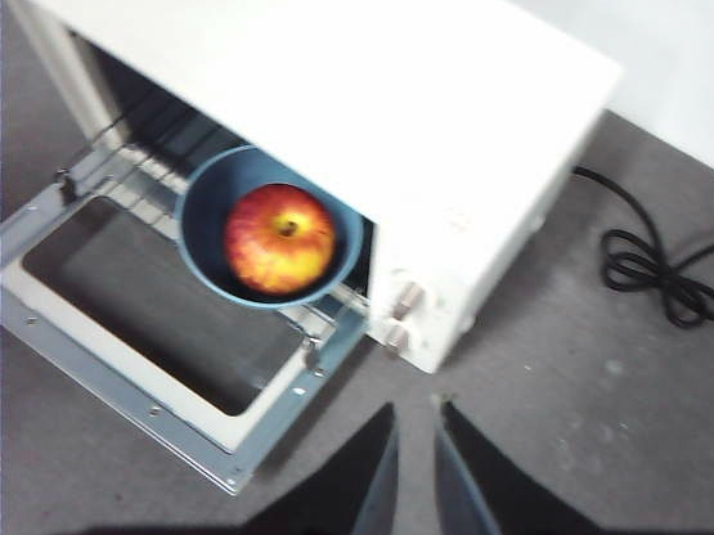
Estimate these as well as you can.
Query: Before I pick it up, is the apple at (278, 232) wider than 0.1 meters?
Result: no
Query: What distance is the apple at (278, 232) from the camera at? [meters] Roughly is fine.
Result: 0.38 meters.
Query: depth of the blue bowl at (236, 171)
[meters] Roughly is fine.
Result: Maybe 0.41 meters.
